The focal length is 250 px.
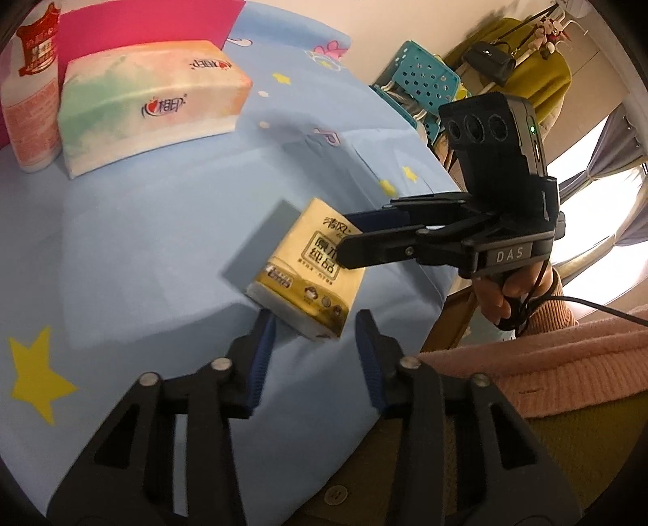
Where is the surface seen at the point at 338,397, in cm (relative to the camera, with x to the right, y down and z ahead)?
(1.4, 8.3, 12.9)

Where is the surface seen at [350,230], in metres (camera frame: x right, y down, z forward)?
(0.023, -0.015, 0.154)

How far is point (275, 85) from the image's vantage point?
234 millimetres

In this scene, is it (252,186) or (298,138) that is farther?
(298,138)

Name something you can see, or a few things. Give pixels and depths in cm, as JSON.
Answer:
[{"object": "yellow tissue pack", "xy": [311, 278], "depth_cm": 12.7}, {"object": "blue star-print cloth", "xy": [141, 242], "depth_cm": 10.9}]

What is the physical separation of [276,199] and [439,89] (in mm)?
734

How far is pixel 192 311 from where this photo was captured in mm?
111

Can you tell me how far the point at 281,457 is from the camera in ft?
0.320

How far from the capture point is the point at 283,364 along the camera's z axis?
0.403ft

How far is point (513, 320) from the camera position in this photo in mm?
164

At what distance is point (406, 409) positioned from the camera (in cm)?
6.0

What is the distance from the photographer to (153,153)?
129 mm

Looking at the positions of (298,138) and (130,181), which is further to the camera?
(298,138)

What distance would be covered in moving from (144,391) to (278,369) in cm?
7.4

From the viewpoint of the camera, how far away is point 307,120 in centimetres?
22.9

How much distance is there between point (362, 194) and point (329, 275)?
11.6cm

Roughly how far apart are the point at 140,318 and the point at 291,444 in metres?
0.100

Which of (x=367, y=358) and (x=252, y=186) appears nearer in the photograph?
(x=367, y=358)
